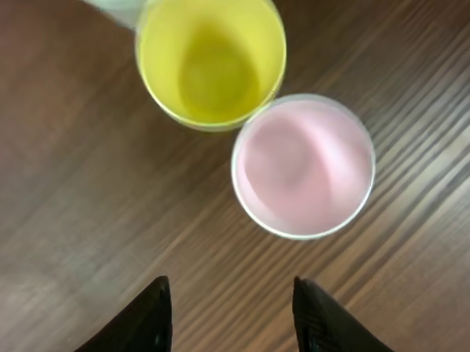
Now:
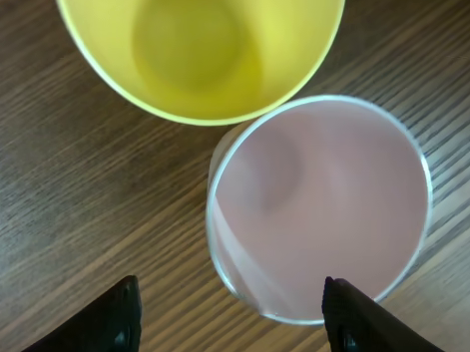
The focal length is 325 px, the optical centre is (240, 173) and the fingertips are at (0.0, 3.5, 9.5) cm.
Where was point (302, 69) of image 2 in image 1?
[276, 73]
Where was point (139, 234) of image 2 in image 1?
[203, 216]
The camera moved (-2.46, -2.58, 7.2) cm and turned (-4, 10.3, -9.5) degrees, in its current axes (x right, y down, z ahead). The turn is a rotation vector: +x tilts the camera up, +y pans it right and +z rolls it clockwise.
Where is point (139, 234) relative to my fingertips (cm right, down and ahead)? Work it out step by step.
Same point in image 1: (203, 216)
Lens distortion: small
With the camera's turn undone = (203, 216) rotated by (4, -10.3, 9.5) degrees = (138, 183)
Disparity in y = 183 - 234 = -51 px
Pixels from centre = 183 - 173 = 10 px
Depth = (focal length · move down - pixels from centre · move ahead) / disparity = (325 · (-2.58) - 10 · 7.2) / (-51) = (-838.5 - 72) / (-51) = -910.5 / (-51) = 17.9 cm
Right of the camera = (x - centre x) · depth / focal length = (139 - 240) · 17.9 / 325 = -5.6 cm
Down from the camera = (y - centre y) · depth / focal length = (234 - 173) · 17.9 / 325 = 3.4 cm
Offset = (right, down, depth) - fingertips = (-5.6, 3.4, 17.9) - (0.0, 3.5, 9.5) = (-5.6, -0.1, 8.4) cm
Would the fingertips close on that exact spot? no
